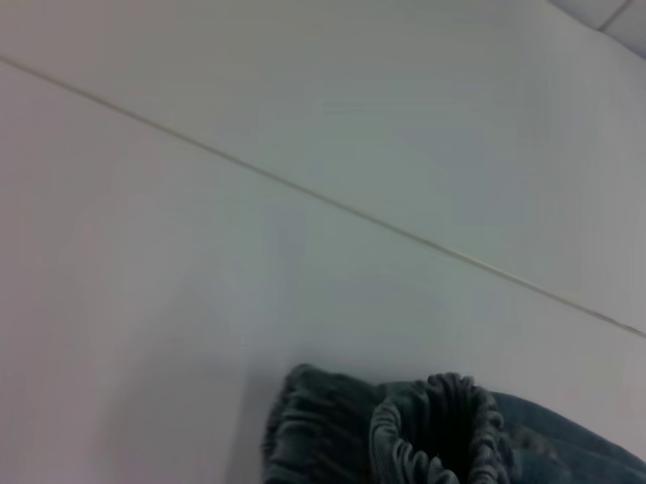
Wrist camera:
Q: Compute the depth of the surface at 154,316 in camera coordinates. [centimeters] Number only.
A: 24.9
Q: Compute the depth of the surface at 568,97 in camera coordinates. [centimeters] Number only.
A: 64.8
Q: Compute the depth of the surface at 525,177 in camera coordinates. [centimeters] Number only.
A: 48.8
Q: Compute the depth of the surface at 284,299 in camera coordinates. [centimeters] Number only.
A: 28.8
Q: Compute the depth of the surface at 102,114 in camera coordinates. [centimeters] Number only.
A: 29.9
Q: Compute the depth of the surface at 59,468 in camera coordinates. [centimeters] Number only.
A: 19.9
